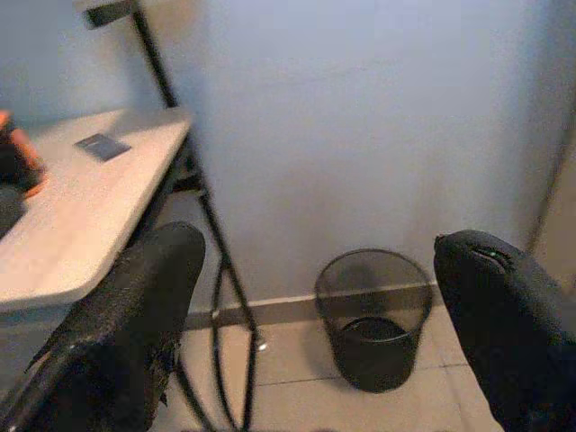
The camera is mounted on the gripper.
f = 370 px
The spot at pixel [538, 360] — depth in inches? Just the number.
2.5

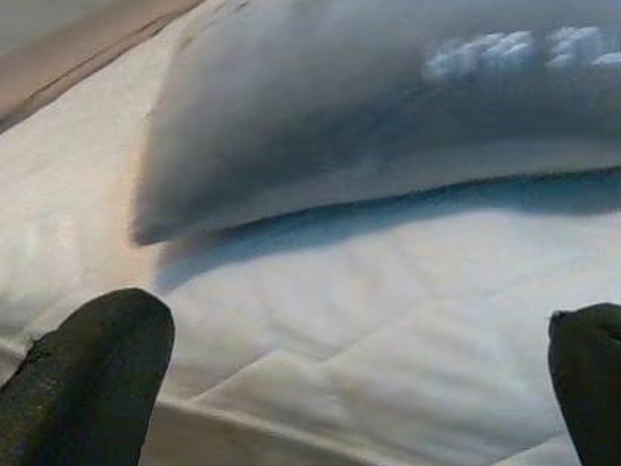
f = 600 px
The spot at pixel [89, 251] — depth in inches? Just the number.
20.9

